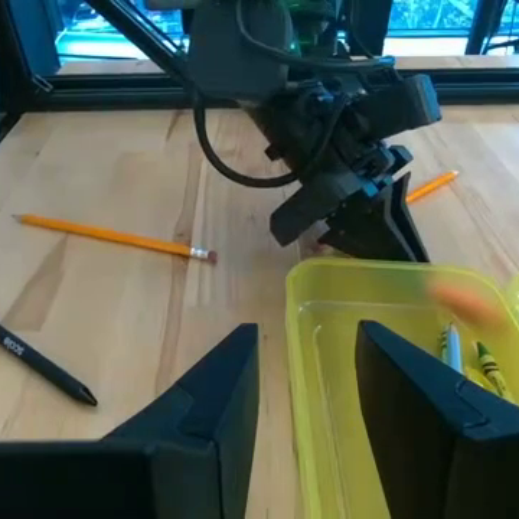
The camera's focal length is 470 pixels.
Is the orange pencil located at (x=61, y=225) on the left or right of the gripper as seen in the photo? Answer: Left
What's the approach-axis offset to the orange pencil located at (x=61, y=225) from the fingertips? [inches] Answer: 11 inches
